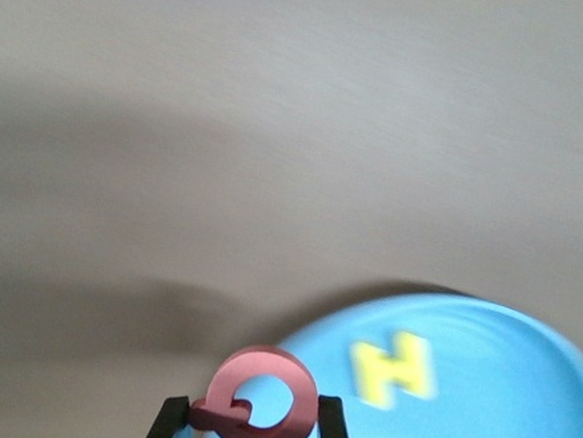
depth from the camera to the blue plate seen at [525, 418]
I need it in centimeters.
25.4 centimeters.

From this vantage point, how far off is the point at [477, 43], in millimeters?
219 millimeters, roughly.

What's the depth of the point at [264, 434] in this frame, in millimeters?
I'd say 150 millimeters.

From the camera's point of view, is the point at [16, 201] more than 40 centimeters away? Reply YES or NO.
NO

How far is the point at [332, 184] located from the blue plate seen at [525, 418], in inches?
Just about 6.1 inches.

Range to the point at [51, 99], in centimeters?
That's 20.0 centimeters.

